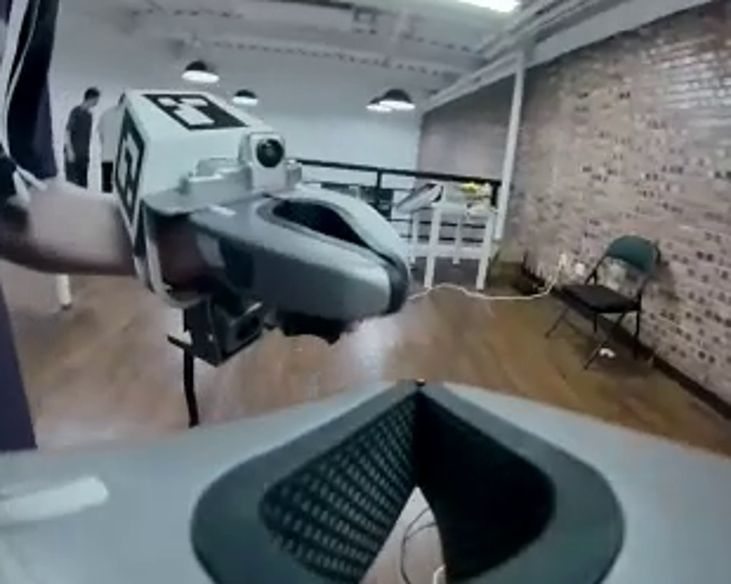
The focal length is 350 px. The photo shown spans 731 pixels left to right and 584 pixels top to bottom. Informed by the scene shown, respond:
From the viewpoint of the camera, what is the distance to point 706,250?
148.1 centimetres

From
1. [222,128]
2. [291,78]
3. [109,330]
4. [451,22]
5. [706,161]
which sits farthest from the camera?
[291,78]

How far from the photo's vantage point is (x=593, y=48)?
2.12m

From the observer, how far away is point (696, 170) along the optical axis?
145.6cm

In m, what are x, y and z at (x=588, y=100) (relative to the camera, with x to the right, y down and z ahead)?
(1.852, -1.548, 2.293)

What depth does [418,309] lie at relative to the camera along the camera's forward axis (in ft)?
8.60

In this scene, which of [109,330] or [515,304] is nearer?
[109,330]

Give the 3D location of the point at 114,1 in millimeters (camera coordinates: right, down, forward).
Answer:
(-3103, -3107, 2870)

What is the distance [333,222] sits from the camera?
194 mm

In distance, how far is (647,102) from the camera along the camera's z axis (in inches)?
67.47

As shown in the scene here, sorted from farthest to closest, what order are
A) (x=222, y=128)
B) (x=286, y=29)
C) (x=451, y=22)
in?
(x=286, y=29)
(x=451, y=22)
(x=222, y=128)

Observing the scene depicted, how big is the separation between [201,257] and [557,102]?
3606 millimetres

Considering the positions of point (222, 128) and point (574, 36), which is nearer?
point (222, 128)

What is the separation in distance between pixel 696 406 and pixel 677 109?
1.82m

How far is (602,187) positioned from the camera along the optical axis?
2291 millimetres

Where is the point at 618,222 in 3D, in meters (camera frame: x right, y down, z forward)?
(1.849, -0.440, 2.167)

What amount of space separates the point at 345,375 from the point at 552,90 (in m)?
3.15

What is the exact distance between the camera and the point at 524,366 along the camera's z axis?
1992 millimetres

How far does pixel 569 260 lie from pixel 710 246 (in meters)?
1.34

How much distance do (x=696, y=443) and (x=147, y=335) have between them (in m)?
3.00

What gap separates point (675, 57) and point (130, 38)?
5.77m

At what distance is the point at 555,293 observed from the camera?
290.1cm

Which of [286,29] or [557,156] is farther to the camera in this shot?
[286,29]
